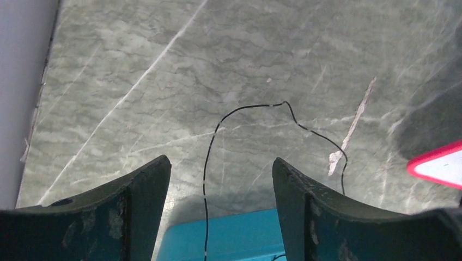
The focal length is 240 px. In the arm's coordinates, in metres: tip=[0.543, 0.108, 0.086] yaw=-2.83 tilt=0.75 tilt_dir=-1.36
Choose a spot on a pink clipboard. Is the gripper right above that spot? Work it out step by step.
Pink clipboard: pixel (435, 167)
Going straight down, the gripper lands at: (216, 139)
Offset right in the picture ≈ 0.188 m
Offset up in the picture ≈ -0.019 m
Picture right, in the arm's axes = (cos(yaw), sin(yaw)) = (cos(-2.83), sin(-2.83)) = (-0.952, -0.307)
Picture up, in the arm's axes = (-sin(yaw), cos(yaw)) = (0.307, -0.952)
Move = offset right × picture right + offset up × picture up = 0.188 × (-0.952, -0.307) + (-0.019) × (0.307, -0.952) = (-0.185, -0.040) m
Target = tip + move = (0.543, 0.108) + (-0.185, -0.040) = (0.358, 0.068) m
Length of the move = √((-0.185)² + (-0.040)²) = 0.189 m
Lined up (within 0.02 m)? 0.189 ≥ 0.02, so no
